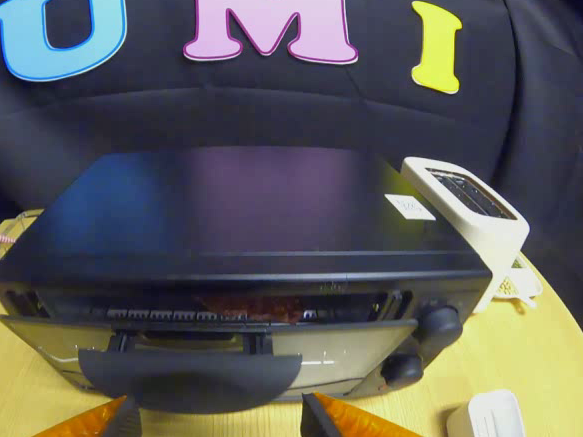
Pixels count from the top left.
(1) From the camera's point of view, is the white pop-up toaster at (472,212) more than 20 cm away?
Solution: yes
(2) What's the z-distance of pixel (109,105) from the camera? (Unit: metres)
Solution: Roughly 0.577 m from the viewpoint.
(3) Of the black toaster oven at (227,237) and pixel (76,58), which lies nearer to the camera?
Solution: The black toaster oven at (227,237), by the look of it.
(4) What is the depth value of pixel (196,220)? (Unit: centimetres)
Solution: 19.8 cm, roughly.
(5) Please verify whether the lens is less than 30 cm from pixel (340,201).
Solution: yes
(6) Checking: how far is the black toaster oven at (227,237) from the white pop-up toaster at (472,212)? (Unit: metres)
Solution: Roughly 0.303 m in a straight line.
